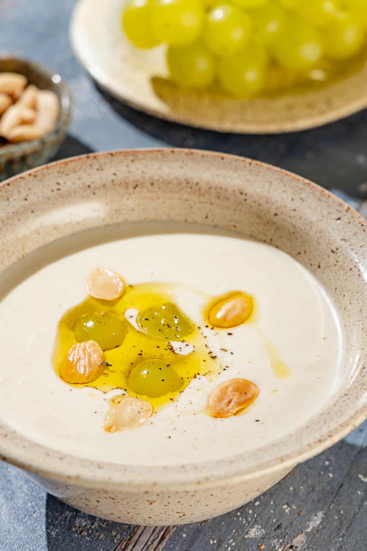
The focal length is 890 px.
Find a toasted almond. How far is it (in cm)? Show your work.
Location: (231, 397)
Edge pixels: (207, 409), (256, 385)
Size in the image = √((256 − 207)² + (409 − 385)²) = 55 px
Physical size ≈ 2.0 cm
Depth = focal length × physical size / size in the image = 890 × 2.0 / 55 = 32.4 cm
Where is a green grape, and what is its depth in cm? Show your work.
Location: (164, 322)
Edge pixels: (136, 317), (193, 328)
Size in the image = √((193 − 136)² + (328 − 317)²) = 58 px
Physical size ≈ 2.4 cm
Depth = focal length × physical size / size in the image = 890 × 2.4 / 58 = 36.8 cm
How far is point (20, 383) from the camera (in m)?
0.340
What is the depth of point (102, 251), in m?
0.398
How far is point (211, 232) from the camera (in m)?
0.407
